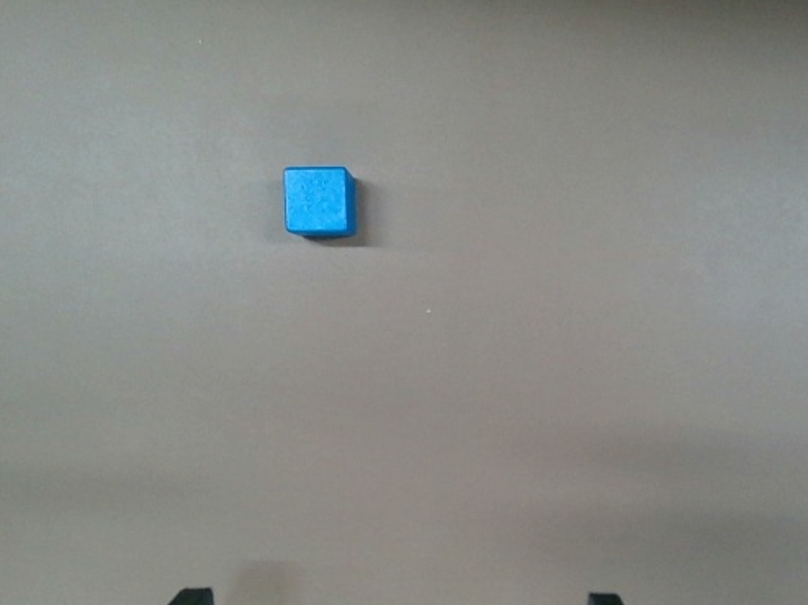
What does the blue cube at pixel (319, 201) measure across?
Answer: About 55 mm.
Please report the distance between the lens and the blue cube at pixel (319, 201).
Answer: Its depth is about 491 mm.
